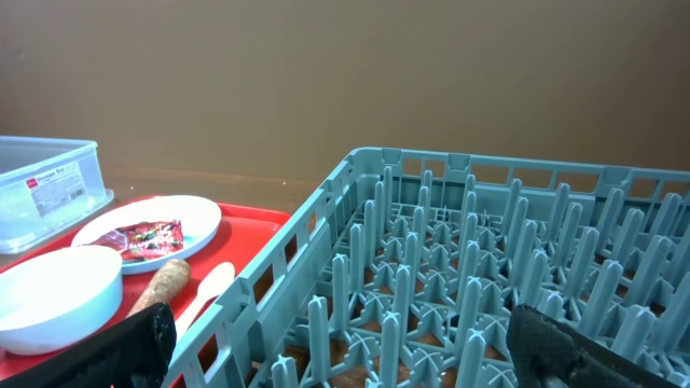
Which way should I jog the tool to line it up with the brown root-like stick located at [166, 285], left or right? Left
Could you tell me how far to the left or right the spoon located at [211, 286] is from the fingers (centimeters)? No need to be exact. 14 cm left
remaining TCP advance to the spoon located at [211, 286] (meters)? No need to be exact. Roughly 0.23 m
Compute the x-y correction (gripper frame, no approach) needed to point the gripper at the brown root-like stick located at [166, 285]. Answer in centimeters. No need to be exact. 18 cm left and 16 cm down
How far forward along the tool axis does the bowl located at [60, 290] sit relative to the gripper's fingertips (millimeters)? Roughly 218 mm
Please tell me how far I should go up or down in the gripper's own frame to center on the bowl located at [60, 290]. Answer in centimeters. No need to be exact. 18 cm down
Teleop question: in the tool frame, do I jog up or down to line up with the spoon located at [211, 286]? Down
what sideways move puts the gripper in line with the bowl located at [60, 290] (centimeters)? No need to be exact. 30 cm left
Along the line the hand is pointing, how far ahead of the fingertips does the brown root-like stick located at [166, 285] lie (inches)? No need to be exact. Roughly 8 in
